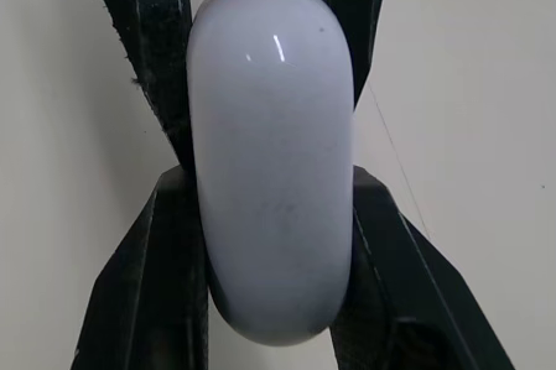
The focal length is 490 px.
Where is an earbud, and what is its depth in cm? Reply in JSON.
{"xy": [269, 56], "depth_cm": 5.7}
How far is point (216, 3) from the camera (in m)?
0.063
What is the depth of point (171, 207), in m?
0.072
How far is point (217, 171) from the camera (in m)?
0.062
